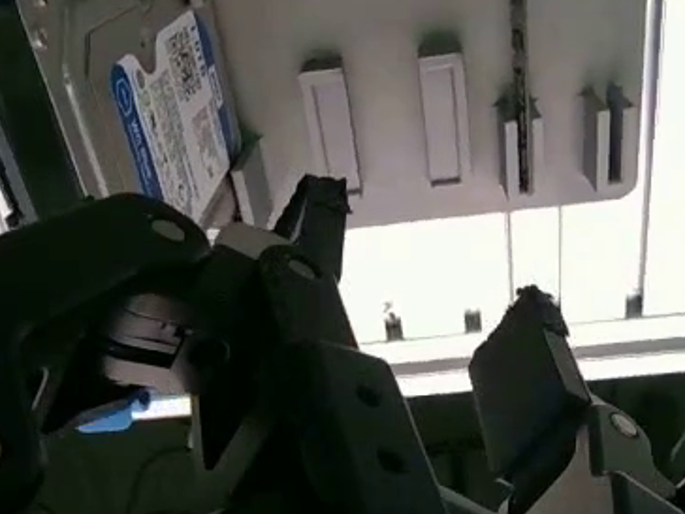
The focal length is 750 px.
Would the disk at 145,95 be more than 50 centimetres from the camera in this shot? no
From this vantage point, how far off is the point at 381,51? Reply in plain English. Roughly 30.3 centimetres.
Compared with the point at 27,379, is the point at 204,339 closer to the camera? no
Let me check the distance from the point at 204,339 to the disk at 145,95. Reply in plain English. 13.2 centimetres
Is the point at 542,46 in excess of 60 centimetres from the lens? no
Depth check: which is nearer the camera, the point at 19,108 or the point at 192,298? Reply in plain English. The nearer one is the point at 192,298.
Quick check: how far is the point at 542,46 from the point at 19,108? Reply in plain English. About 20.4 centimetres, straight-line.
